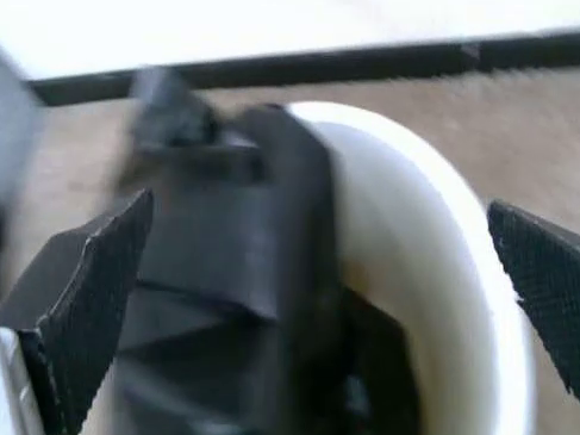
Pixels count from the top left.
Input: Could you work out the distance between the surface at x=510, y=131 and the surface at x=85, y=75? In mm, please.
Output: ~713mm.
Input: What's the range from the camera to the surface at x=342, y=93? In mm, please.
Output: ~622mm.
Input: Depth of the surface at x=428, y=169 from the viewer? In mm, please.
Output: ~270mm.
Input: How far are the surface at x=342, y=93 and the surface at x=473, y=160 from each other? In mm, please.
Output: ~208mm.
Input: Please tell me the depth of the surface at x=168, y=50 as seen from the camera. In mm, please.
Output: ~628mm.
Input: the surface at x=85, y=75 or the surface at x=473, y=160 nearer to camera
Output: The surface at x=473, y=160.
